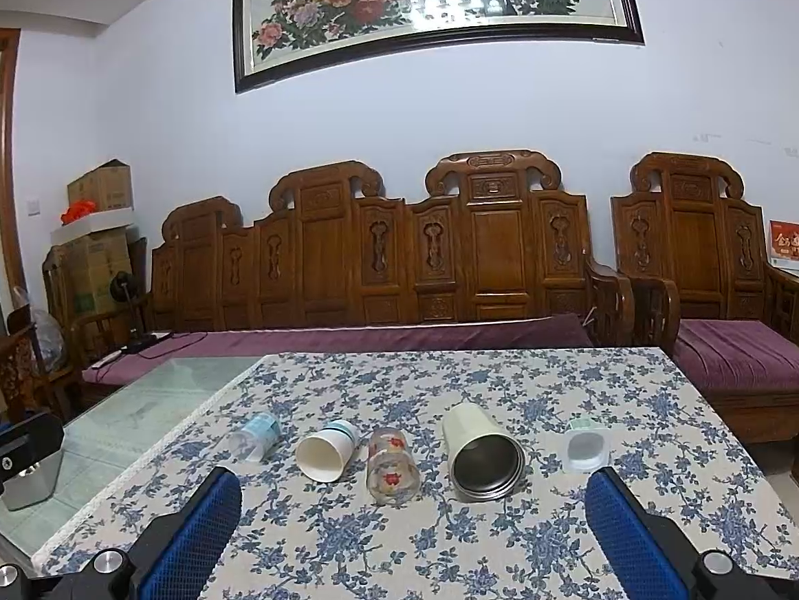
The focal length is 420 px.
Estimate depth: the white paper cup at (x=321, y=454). 22 in.
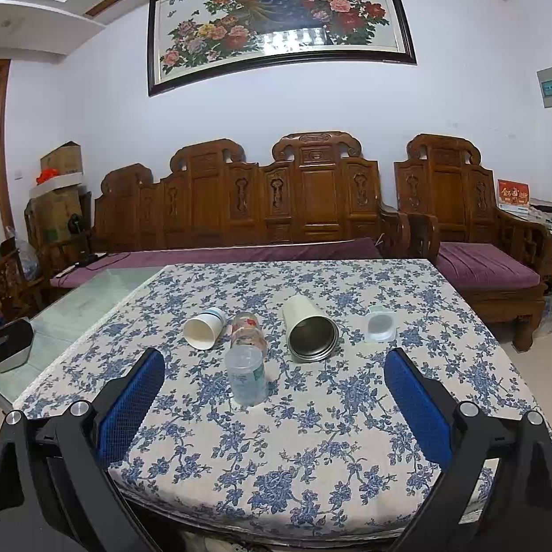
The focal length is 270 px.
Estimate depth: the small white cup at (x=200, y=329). 20 in.
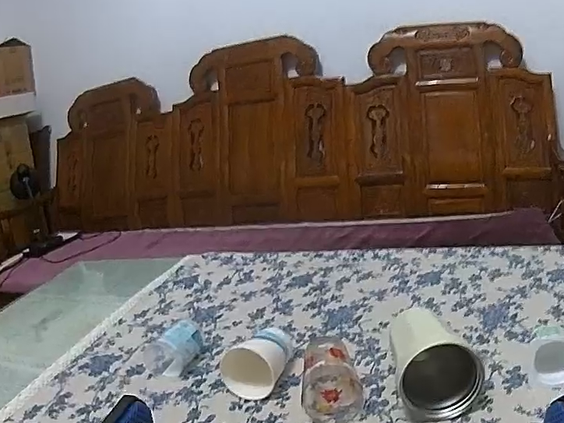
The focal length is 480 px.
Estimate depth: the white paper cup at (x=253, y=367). 21 in.
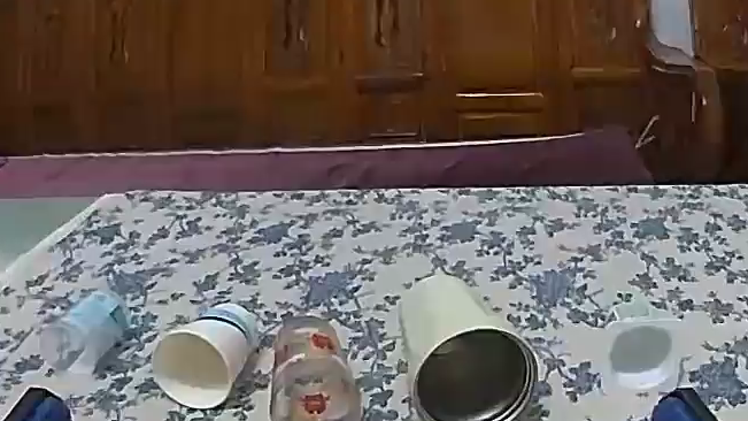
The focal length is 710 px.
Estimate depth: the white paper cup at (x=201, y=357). 21 in.
